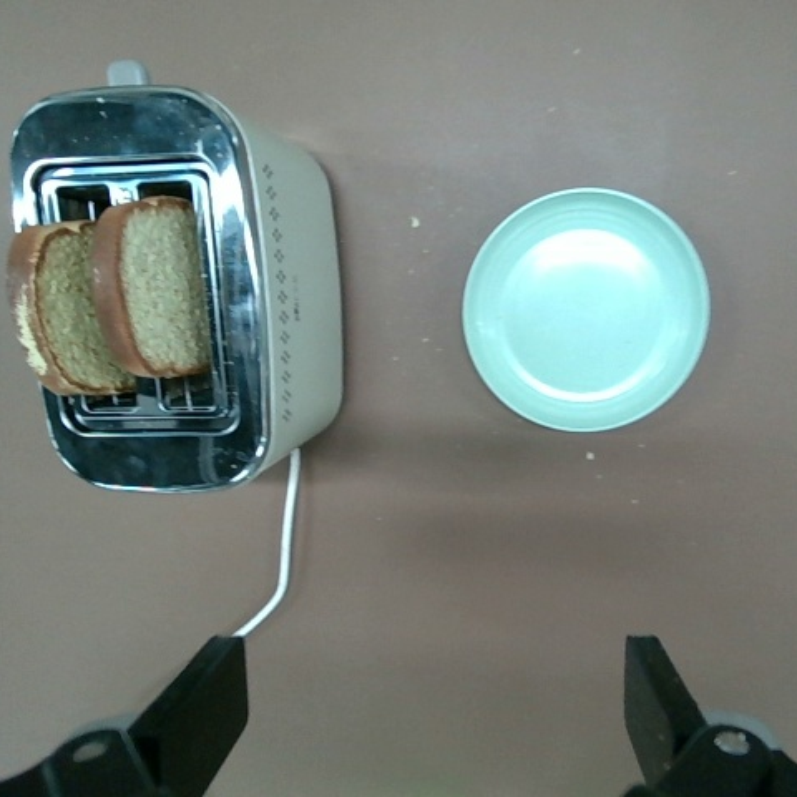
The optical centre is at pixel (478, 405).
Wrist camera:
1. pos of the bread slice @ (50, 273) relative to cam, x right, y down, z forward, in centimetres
(-24.4, -7.5, 36.2)
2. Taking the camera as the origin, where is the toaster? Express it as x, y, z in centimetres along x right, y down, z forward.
(-20.6, -15.6, 37.5)
